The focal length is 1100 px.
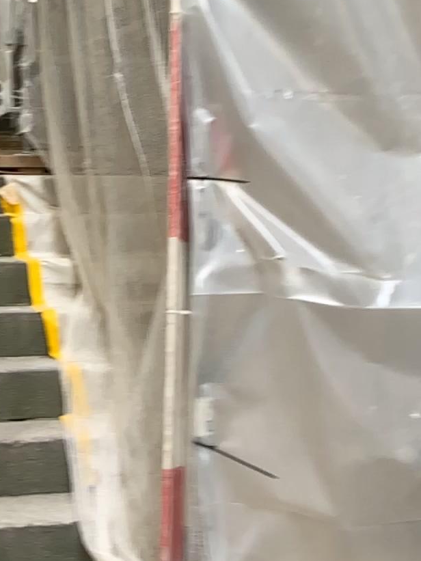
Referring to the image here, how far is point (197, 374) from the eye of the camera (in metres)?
2.47

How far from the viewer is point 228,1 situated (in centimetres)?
245

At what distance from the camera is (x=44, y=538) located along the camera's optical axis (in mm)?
2919

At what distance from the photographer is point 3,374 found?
3.52 metres

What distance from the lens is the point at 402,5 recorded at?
248 cm

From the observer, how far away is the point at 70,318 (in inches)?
148

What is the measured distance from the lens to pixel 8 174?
470cm

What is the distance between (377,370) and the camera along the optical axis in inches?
94.5

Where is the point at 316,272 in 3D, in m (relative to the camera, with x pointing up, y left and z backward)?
(0.02, -0.23, -2.41)

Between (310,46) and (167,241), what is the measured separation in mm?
554

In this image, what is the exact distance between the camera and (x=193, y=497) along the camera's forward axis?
8.01ft

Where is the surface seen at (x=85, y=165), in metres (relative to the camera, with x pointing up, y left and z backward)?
(0.38, 0.41, -3.57)

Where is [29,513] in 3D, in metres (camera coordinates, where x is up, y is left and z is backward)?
(-0.63, 0.49, -2.98)
